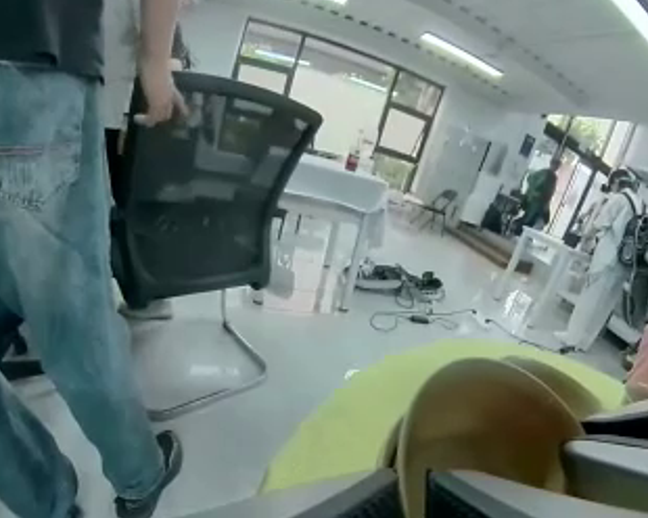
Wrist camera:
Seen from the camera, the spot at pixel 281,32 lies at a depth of 469.3 cm.
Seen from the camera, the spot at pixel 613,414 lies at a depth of 10.1 cm.
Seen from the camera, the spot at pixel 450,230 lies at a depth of 524.0 cm.
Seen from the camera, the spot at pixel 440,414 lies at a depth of 13.0 cm.
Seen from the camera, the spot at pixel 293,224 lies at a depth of 325.0 cm.
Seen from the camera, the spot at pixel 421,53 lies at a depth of 477.9 cm.
